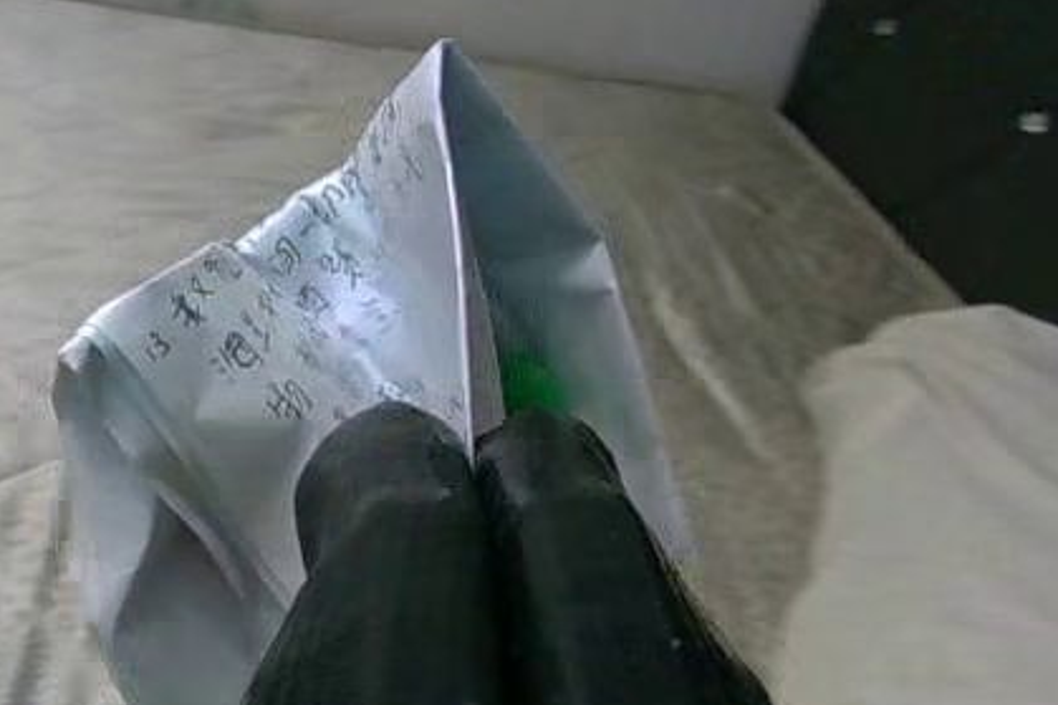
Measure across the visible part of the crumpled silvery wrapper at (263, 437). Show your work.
Real size ~ 8.0 cm
Opposite edges: (72, 528), (611, 274)
Size in the image = sqrt((611 - 72)**2 + (528 - 274)**2) = 596 px
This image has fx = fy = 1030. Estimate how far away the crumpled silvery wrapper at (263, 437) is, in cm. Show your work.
Distance = focal length * real size / size in the image = 1030 * 8.0 / 596 = 13.8 cm
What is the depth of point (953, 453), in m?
0.586
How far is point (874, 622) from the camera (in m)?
0.505
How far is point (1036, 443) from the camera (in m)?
0.580
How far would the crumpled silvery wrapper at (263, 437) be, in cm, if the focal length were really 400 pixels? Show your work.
Distance = focal length * real size / size in the image = 400 * 8.0 / 596 = 5.4 cm
